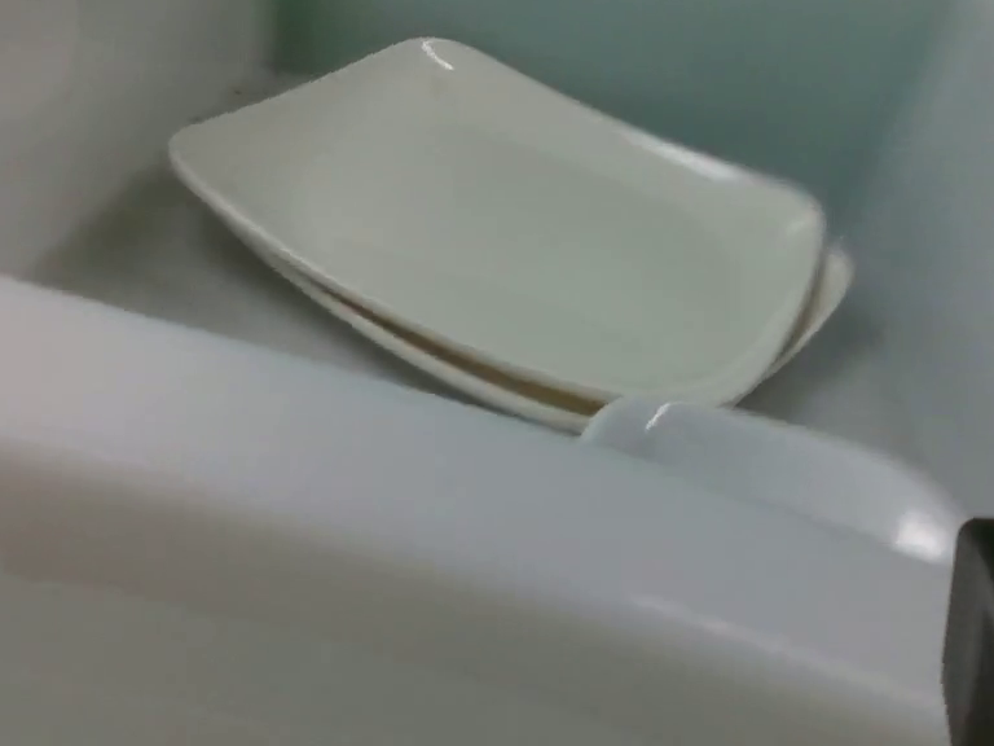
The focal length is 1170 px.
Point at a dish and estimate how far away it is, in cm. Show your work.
Location: (585, 255)
Edge pixels: (248, 107), (786, 340)
Size in the image = √((786 - 248)² + (340 - 107)²) = 586 px
True size ≈ 24.6 cm
Depth = focal length × true size / size in the image = 1170 × 24.6 / 586 = 49.1 cm
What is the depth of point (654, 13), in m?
0.612
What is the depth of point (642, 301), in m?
0.476
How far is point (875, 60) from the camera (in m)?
0.619
